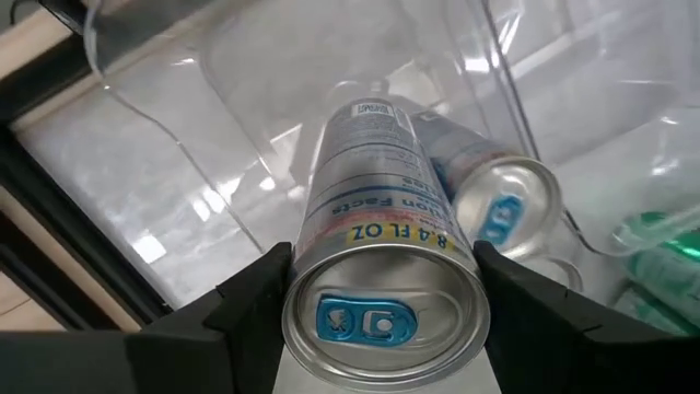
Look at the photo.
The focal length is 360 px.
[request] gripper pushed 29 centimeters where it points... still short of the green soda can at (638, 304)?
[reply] Nope.
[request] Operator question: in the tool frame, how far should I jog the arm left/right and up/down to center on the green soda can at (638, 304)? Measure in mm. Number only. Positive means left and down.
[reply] -265, 155
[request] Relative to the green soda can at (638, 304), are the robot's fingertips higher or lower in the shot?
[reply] Higher.
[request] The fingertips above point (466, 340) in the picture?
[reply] Yep.
